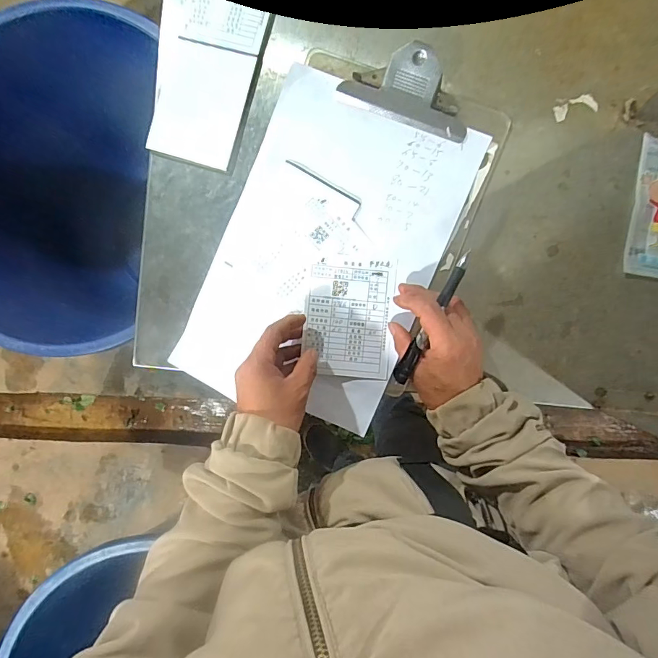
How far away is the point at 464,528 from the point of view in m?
0.30

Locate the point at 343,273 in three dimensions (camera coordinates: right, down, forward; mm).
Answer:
(16, -59, 444)

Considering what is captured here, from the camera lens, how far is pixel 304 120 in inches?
17.44

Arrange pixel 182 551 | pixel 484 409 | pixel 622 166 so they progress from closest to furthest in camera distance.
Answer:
pixel 182 551 → pixel 484 409 → pixel 622 166

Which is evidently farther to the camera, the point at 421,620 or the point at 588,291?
the point at 588,291

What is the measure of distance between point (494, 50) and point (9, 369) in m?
1.50

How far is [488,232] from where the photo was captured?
1.436 ft

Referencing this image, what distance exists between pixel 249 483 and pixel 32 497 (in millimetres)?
1326

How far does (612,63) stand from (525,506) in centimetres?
44.7

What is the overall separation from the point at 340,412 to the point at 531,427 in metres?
0.18

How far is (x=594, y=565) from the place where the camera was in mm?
306

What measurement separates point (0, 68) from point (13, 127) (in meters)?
0.11

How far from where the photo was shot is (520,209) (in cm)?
43.3

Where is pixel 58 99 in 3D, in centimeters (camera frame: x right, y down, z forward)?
(-56.5, -48.0, 87.7)

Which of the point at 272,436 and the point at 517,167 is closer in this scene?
the point at 272,436

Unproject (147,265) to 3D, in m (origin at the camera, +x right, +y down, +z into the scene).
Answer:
(-0.201, -0.071, 0.463)

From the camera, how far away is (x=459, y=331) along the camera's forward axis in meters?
0.39

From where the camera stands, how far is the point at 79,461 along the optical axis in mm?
1269

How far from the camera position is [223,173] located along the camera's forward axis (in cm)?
45.9

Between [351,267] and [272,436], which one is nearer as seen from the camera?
[272,436]

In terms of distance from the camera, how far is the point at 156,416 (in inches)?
52.74

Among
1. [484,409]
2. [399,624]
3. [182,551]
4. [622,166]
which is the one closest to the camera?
[399,624]

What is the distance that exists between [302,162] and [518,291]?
0.869ft
